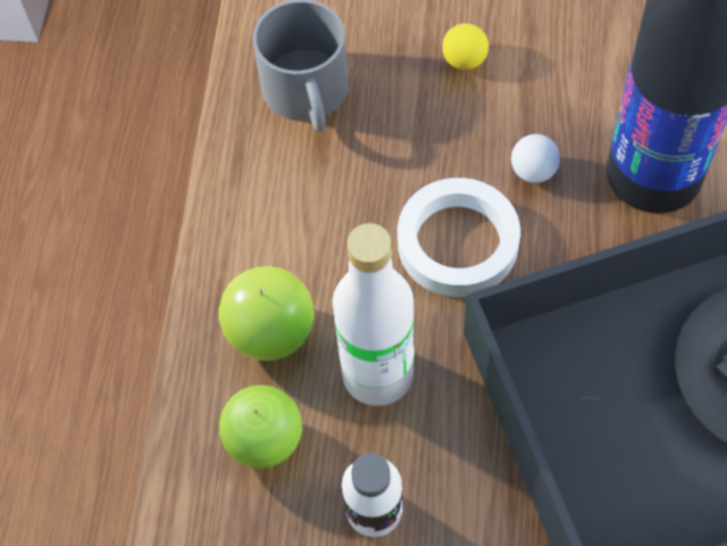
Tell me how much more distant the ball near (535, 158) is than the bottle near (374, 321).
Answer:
Around 193 millimeters
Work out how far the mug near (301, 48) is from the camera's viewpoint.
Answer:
Around 1250 millimeters
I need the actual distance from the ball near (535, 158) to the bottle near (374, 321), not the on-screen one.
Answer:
Around 277 millimeters
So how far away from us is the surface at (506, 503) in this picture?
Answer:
Around 1044 millimeters
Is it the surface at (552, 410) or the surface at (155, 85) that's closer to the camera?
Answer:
The surface at (552, 410)
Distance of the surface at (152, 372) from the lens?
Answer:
Around 1978 millimeters
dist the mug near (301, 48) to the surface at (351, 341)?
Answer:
Around 382 millimeters
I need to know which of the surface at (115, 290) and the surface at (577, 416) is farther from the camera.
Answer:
The surface at (115, 290)
